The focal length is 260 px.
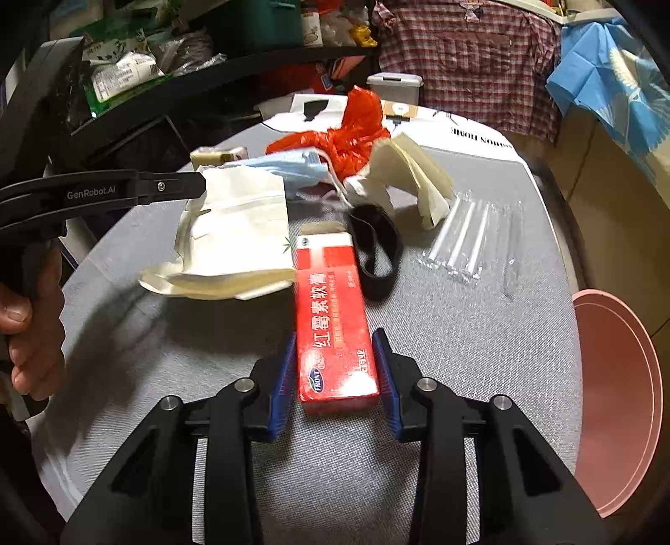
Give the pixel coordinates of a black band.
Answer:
(376, 247)

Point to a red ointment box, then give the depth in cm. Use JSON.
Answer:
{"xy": [333, 319], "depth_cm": 12.1}

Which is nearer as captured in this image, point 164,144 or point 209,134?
point 164,144

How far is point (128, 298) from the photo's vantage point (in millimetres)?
172

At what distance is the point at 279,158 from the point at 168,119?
40.1 cm

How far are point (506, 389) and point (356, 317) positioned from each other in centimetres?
9.5

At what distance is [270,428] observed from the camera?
0.206ft

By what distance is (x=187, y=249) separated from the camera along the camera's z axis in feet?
0.464

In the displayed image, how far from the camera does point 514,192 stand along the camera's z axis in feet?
0.723

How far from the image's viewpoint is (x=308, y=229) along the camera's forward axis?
0.167 m

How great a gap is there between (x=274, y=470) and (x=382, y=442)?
5.5 centimetres

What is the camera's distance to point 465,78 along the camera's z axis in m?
0.711

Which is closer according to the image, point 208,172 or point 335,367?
point 335,367

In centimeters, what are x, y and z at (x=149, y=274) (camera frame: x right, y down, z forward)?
(-11.7, 0.0, 13.2)

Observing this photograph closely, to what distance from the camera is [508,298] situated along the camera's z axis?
0.143 metres

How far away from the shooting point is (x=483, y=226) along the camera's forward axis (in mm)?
190

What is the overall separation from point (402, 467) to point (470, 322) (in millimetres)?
92

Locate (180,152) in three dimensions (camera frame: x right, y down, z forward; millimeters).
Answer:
(-326, -257, 426)

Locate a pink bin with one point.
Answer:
[615,403]

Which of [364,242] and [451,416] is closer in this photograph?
[451,416]
